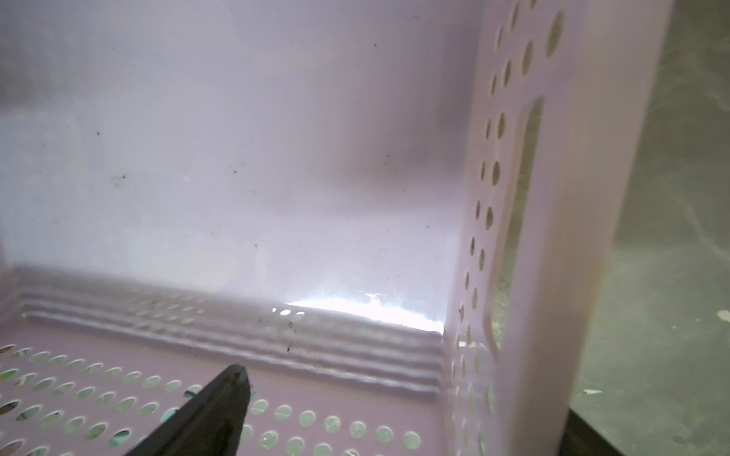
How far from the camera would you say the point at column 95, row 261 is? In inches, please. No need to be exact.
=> 8 in
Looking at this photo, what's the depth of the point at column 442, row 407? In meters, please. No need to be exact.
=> 0.16 m
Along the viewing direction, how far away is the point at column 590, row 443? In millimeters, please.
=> 61 mm
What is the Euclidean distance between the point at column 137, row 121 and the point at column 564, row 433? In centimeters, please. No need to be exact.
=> 23 cm
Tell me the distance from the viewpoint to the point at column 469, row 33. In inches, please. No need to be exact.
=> 5 in
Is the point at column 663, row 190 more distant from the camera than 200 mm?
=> No
